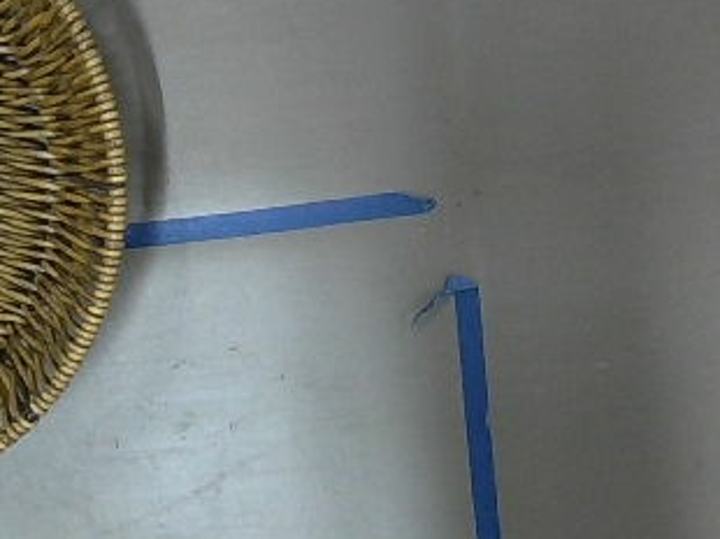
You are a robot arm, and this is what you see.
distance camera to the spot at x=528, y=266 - 43.2cm.
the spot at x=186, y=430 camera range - 44.1cm.
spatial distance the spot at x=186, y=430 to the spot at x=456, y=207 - 14.3cm.
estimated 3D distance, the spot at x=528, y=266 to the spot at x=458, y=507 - 10.4cm.
